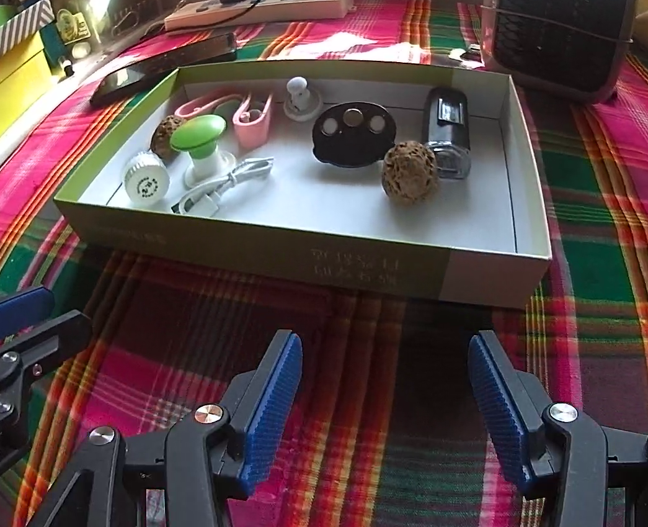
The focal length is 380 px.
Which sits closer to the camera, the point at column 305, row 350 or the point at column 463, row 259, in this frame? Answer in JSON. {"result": "point at column 463, row 259"}
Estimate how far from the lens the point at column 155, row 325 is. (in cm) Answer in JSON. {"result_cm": 16.3}
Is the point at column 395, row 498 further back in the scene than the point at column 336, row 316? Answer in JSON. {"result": false}
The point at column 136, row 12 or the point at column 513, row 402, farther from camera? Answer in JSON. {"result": "point at column 136, row 12"}
